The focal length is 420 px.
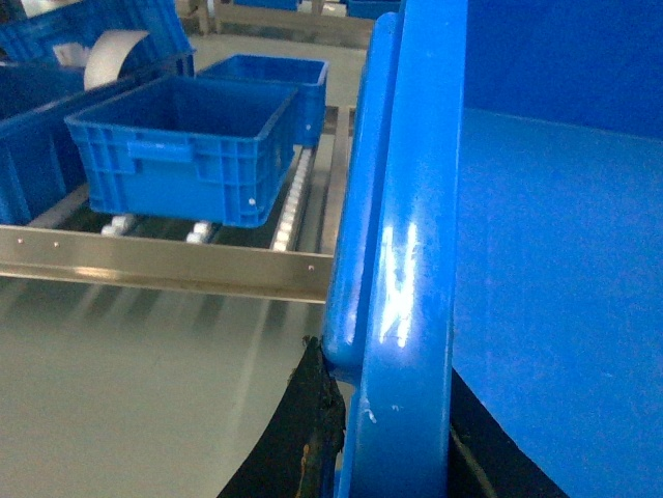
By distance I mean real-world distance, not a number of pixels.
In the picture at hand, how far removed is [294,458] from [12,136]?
77.6 cm

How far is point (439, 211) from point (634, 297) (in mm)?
242

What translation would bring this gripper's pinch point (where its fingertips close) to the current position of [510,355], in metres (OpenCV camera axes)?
(0.085, 0.032, 0.133)

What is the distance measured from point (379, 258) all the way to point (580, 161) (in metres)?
0.268

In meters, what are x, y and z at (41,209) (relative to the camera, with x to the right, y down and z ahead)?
(-0.508, -0.084, 0.707)

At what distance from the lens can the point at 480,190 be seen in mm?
275

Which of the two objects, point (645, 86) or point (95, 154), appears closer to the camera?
point (645, 86)

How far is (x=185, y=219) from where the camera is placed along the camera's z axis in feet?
2.649

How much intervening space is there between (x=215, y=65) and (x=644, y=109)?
43.45 inches

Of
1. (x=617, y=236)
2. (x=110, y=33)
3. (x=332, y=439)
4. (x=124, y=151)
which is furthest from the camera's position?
(x=110, y=33)

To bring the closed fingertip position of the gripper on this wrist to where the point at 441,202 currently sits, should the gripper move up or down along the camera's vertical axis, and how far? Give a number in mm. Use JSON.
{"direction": "up", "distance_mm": 34}

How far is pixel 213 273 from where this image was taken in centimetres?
69.4

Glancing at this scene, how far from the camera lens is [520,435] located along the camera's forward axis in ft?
0.709

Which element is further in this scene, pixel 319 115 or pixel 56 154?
pixel 319 115

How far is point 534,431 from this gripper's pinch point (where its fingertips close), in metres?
0.164

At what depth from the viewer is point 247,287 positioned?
0.712 meters

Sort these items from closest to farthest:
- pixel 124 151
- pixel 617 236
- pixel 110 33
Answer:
pixel 617 236 → pixel 124 151 → pixel 110 33

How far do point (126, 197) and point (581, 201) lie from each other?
694 millimetres

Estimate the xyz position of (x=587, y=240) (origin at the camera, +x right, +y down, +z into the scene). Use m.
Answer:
(0.157, -0.012, 0.266)

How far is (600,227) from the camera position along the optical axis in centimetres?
27.0

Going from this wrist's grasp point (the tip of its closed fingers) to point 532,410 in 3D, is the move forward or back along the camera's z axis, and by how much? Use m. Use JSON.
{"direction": "forward", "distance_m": 0.123}

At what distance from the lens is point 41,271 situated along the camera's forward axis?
0.685 meters

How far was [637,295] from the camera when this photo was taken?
10.17 inches

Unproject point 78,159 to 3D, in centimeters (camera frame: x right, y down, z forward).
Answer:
(-49.0, -18.5, 77.6)

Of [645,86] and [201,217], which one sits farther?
[201,217]

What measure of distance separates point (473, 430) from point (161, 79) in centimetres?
106.3

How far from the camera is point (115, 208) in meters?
0.726
